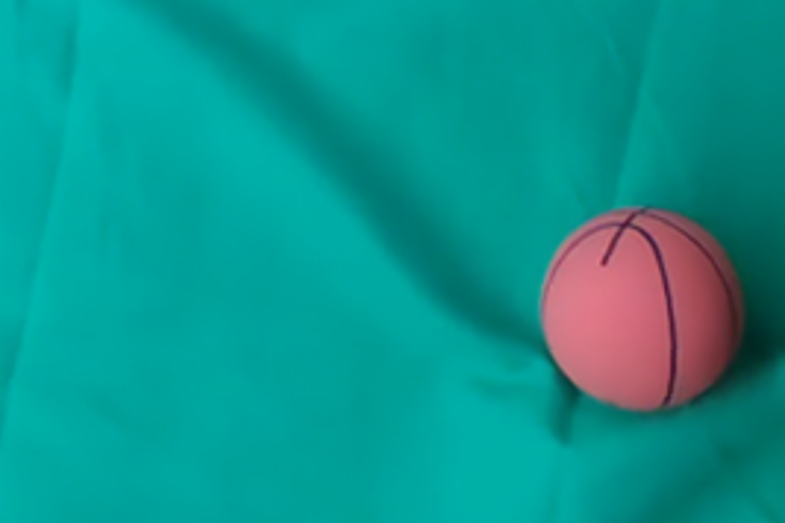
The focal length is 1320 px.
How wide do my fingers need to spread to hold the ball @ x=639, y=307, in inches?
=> I'd estimate 2.3 inches.
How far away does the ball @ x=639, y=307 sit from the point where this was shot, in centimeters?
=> Somewhere near 37.5 centimeters.
